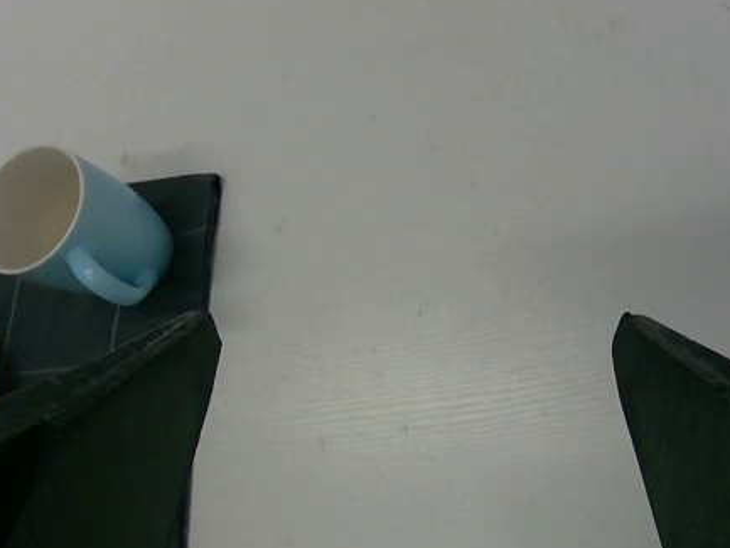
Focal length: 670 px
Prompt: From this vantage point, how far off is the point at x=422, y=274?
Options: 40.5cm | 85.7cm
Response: 40.5cm

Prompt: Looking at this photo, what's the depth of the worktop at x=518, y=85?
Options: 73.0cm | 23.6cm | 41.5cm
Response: 41.5cm

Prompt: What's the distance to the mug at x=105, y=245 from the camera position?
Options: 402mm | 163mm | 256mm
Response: 402mm

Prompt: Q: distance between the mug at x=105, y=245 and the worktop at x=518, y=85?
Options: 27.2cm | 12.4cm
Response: 27.2cm

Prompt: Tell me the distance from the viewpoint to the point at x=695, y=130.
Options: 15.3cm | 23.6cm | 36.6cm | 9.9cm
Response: 36.6cm

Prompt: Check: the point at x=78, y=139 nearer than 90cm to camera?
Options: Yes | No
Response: Yes

